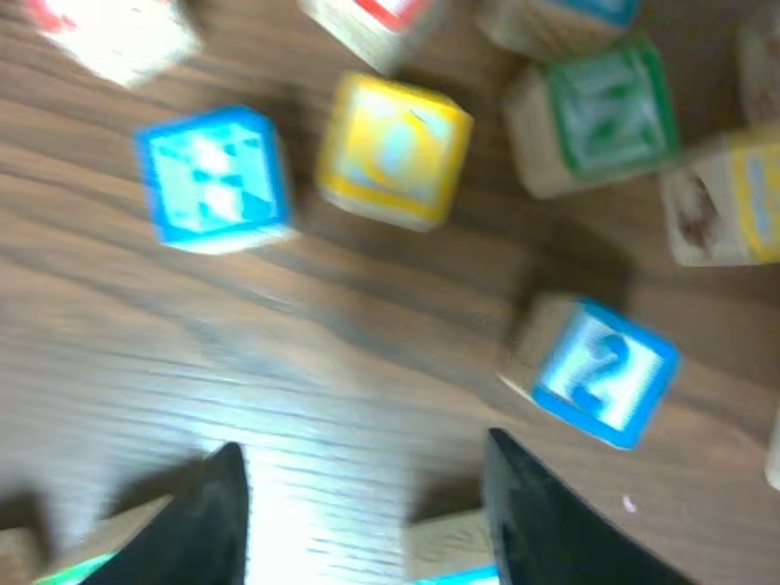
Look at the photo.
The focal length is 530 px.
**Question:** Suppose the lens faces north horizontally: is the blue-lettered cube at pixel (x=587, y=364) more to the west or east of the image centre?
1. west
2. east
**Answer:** 2.

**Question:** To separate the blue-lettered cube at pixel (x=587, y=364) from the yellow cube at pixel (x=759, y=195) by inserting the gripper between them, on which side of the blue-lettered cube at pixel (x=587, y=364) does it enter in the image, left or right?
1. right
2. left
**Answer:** 1.

